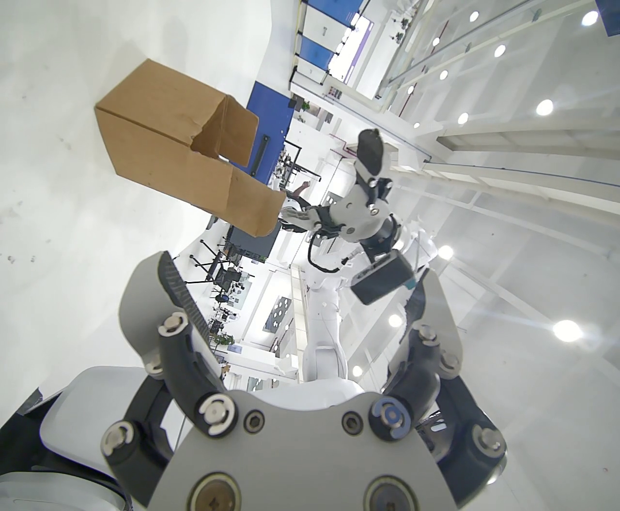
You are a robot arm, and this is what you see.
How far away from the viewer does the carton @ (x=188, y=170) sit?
around 0.21 meters

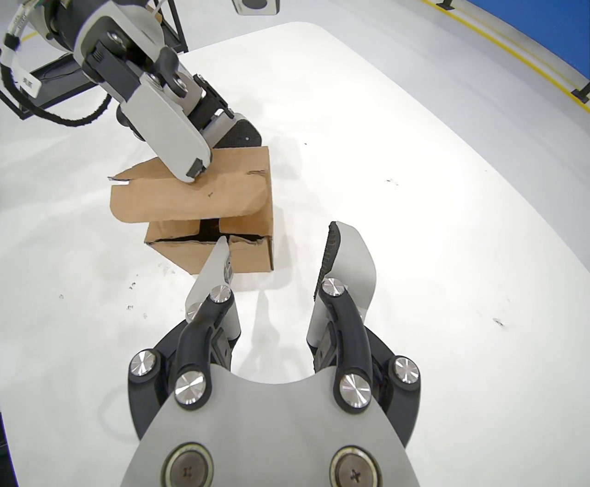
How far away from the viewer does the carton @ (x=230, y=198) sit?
around 0.12 meters

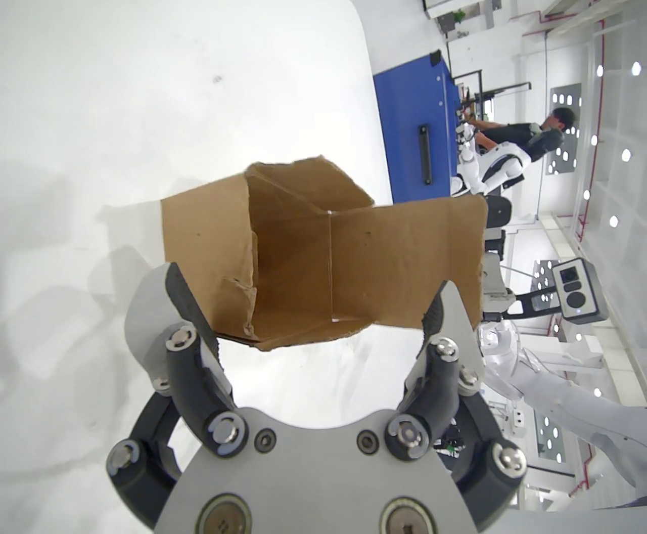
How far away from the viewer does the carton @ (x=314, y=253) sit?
around 0.21 meters

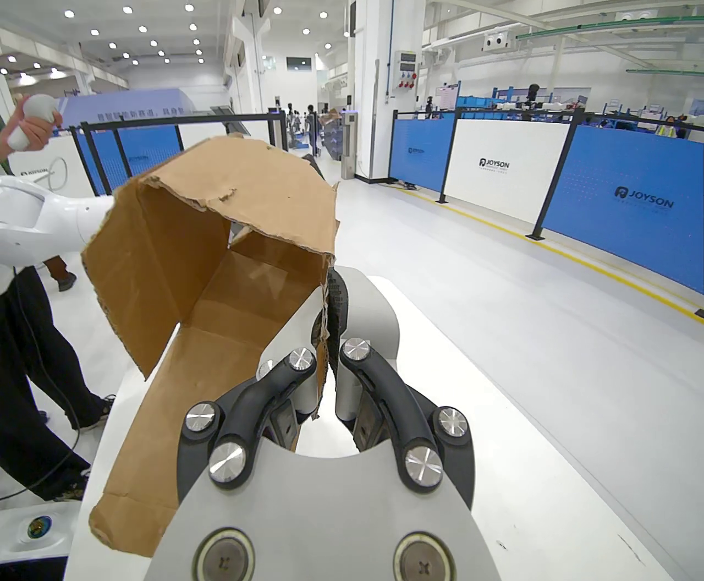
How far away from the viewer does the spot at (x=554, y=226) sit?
around 2.40 meters

